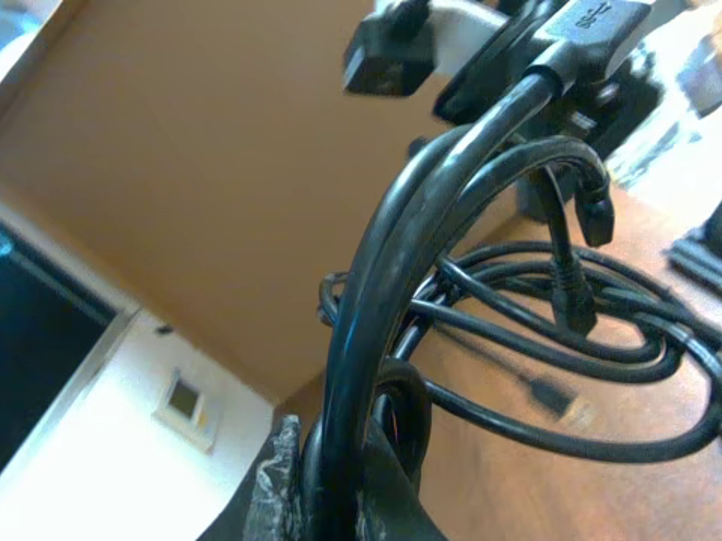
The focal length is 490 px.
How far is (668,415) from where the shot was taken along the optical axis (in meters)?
0.49

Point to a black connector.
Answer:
(593, 20)

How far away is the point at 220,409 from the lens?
94.6 cm

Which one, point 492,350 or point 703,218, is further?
point 492,350

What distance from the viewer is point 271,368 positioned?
3.551ft

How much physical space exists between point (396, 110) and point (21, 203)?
0.71 meters

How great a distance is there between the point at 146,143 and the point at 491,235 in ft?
2.15

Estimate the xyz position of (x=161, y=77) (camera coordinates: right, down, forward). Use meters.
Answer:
(-0.332, -0.321, 0.794)

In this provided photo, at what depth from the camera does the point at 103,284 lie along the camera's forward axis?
37.70 inches

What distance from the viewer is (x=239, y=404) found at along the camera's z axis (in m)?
1.01

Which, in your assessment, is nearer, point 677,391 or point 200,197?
point 677,391

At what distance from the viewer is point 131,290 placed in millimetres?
972

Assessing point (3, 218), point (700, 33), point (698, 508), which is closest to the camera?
point (698, 508)

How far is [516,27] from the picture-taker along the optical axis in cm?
22.8

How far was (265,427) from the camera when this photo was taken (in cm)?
103.7

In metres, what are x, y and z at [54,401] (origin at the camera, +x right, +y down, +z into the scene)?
(-0.472, 0.203, 0.725)

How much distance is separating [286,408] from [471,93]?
924 mm

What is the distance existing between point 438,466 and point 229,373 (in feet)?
1.87
